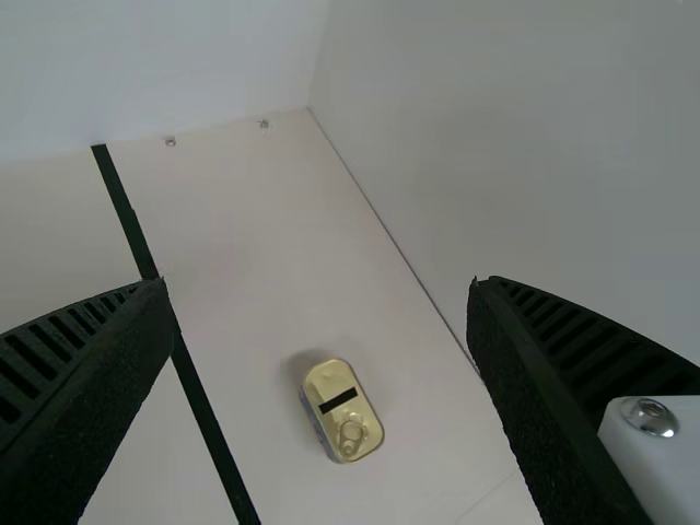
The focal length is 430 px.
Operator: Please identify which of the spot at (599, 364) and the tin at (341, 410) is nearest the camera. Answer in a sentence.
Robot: In this photo, of the spot at (599, 364) and the tin at (341, 410), the one closer to the camera is the spot at (599, 364).
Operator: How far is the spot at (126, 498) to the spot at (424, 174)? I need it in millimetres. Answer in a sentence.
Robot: Going straight from the spot at (126, 498) to the spot at (424, 174) covers 456 millimeters.
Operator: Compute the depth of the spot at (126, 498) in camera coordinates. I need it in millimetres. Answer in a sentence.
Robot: As far as I can tell, the spot at (126, 498) is 390 millimeters from the camera.
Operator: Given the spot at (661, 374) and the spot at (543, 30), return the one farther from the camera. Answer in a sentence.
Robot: Comparing the spot at (661, 374) with the spot at (543, 30), the object at greater depth is the spot at (543, 30).
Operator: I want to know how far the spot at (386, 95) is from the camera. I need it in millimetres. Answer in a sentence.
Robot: The spot at (386, 95) lies at roughly 531 millimeters from the camera.
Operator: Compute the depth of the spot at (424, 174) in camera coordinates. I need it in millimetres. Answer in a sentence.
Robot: The camera is separated from the spot at (424, 174) by 519 millimeters.
